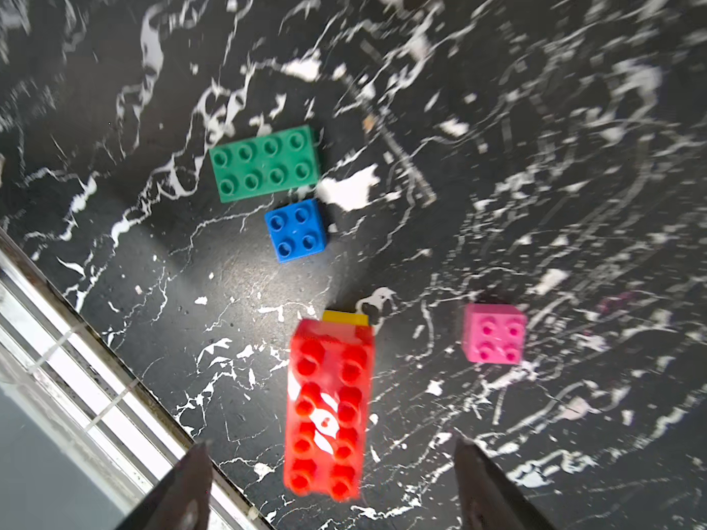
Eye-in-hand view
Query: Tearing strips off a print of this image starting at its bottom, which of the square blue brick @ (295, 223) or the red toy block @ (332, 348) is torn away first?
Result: the red toy block
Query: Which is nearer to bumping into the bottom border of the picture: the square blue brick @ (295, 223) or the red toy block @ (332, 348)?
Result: the red toy block
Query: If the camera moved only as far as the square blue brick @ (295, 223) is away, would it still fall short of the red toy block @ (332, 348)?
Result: no
